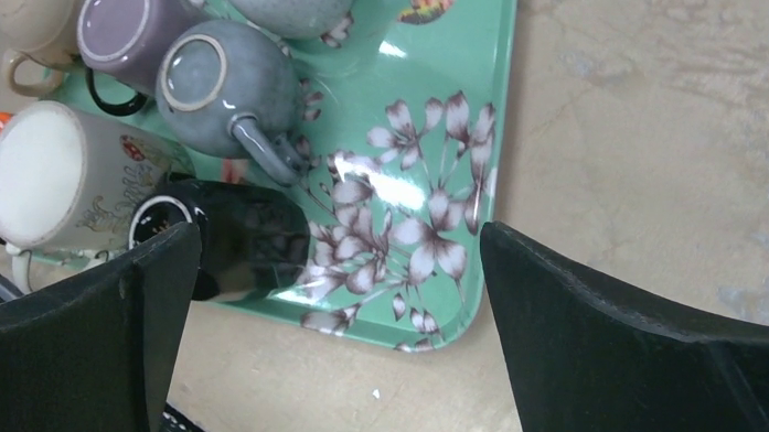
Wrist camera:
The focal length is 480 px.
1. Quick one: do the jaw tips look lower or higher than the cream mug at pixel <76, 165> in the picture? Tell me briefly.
In the picture, the jaw tips appear lower than the cream mug at pixel <76, 165>.
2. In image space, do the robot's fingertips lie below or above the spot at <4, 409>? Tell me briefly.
In the frame, the robot's fingertips are above the spot at <4, 409>.
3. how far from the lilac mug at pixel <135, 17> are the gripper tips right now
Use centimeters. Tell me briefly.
28 cm from the fingertips.
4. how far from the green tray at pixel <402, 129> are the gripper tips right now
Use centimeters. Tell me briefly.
21 cm from the fingertips.
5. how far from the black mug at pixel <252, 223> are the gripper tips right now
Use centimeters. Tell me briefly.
16 cm from the fingertips.
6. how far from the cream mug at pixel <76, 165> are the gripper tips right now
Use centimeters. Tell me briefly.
24 cm from the fingertips.
